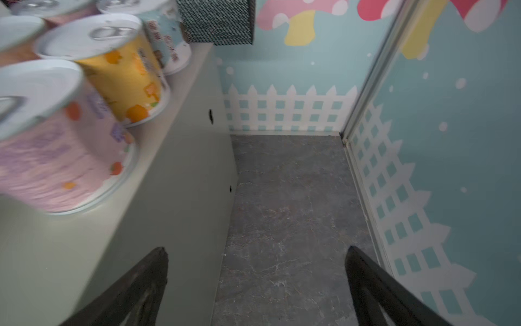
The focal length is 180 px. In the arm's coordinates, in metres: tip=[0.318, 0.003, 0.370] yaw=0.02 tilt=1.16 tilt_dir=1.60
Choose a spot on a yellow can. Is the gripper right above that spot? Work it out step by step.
Yellow can: at (102, 41)
Going straight down, the gripper lands at: (257, 302)
Gap right in the picture ≈ -0.112 m
Gap up in the picture ≈ 0.128 m
Picture right, in the arm's axes = (cos(yaw), sin(yaw)) = (cos(0.02), sin(0.02)) = (1.000, 0.020)
Picture up, in the arm's axes = (-sin(yaw), cos(yaw)) = (-0.020, 1.000)
Move = gap right · picture right + gap up · picture up = -0.112 · (1.000, 0.020) + 0.128 · (-0.020, 1.000) = (-0.115, 0.126) m
New position = tip + move = (0.318, 0.003) + (-0.115, 0.126) = (0.203, 0.129) m
Length of the move = √((-0.115)² + 0.126²) = 0.171 m
Lined up (within 0.02 m)? 0.171 ≥ 0.02, so no
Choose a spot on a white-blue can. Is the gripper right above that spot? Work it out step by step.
White-blue can: at (158, 12)
Going straight down, the gripper lands at: (257, 302)
Gap right in the picture ≈ -0.091 m
Gap up in the picture ≈ 0.191 m
Picture right, in the arm's axes = (cos(yaw), sin(yaw)) = (cos(0.02), sin(0.02)) = (1.000, 0.020)
Picture up, in the arm's axes = (-sin(yaw), cos(yaw)) = (-0.020, 1.000)
Move = gap right · picture right + gap up · picture up = -0.091 · (1.000, 0.020) + 0.191 · (-0.020, 1.000) = (-0.095, 0.189) m
New position = tip + move = (0.318, 0.003) + (-0.095, 0.189) = (0.223, 0.192) m
Length of the move = √((-0.095)² + 0.189²) = 0.212 m
Lined up (within 0.02 m)? 0.212 ≥ 0.02, so no
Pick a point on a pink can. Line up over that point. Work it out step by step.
Pink can: at (69, 151)
Going straight down, the gripper lands at: (257, 302)
Gap right in the picture ≈ -0.100 m
Gap up in the picture ≈ 0.045 m
Picture right, in the arm's axes = (cos(yaw), sin(yaw)) = (cos(0.02), sin(0.02)) = (1.000, 0.020)
Picture up, in the arm's axes = (-sin(yaw), cos(yaw)) = (-0.020, 1.000)
Move = gap right · picture right + gap up · picture up = -0.100 · (1.000, 0.020) + 0.045 · (-0.020, 1.000) = (-0.101, 0.043) m
New position = tip + move = (0.318, 0.003) + (-0.101, 0.043) = (0.217, 0.046) m
Length of the move = √((-0.101)² + 0.043²) = 0.110 m
Lined up before moving (within 0.02 m)? 0.110 ≥ 0.02, so no
